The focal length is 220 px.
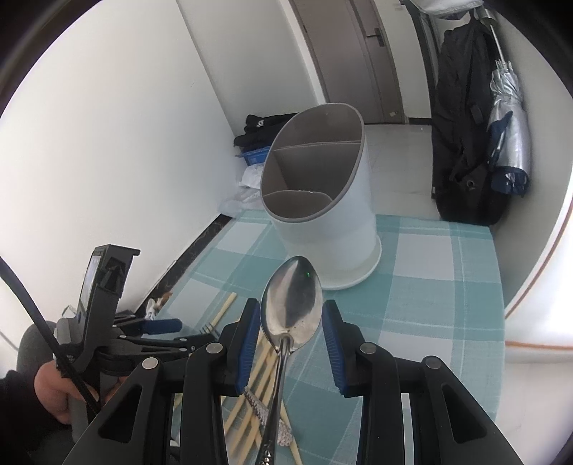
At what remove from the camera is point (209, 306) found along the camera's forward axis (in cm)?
27.7

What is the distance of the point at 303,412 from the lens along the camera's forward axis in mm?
152

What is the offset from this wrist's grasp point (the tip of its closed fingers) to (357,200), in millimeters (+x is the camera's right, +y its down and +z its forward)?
(52, -76, 44)

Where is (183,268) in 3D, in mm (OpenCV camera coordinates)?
(-577, 103, 1067)

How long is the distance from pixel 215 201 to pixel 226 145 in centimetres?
34.8

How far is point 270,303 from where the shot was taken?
121 mm

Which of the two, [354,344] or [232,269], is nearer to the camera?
[354,344]

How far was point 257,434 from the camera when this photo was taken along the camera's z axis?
142 mm

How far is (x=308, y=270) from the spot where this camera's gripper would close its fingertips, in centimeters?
2.5

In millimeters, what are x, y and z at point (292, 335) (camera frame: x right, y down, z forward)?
(0, 49, 117)

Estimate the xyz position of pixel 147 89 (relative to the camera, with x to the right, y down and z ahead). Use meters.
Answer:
(-0.700, -0.772, 0.680)

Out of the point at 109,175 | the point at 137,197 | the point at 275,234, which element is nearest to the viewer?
the point at 275,234

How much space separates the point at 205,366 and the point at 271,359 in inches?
5.96

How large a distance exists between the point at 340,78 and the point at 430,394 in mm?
2558

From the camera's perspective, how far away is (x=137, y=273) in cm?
86.1

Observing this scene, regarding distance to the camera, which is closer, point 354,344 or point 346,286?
point 354,344

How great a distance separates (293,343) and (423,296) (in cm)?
15.7

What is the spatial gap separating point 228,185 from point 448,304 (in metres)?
1.282

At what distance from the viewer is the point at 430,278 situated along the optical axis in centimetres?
20.8

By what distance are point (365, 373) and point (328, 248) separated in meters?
0.136

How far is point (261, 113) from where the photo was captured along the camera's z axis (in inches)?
55.90

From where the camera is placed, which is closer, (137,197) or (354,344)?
(354,344)

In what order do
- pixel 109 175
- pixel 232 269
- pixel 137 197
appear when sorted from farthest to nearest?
1. pixel 137 197
2. pixel 109 175
3. pixel 232 269

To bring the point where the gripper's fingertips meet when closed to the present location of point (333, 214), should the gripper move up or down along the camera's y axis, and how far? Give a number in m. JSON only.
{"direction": "up", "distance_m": 0.063}

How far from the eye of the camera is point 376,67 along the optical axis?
4.933 feet

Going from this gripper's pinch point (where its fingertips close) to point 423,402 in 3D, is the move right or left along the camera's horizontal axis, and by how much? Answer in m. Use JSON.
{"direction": "right", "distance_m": 0.041}

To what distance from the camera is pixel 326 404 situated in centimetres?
15.3
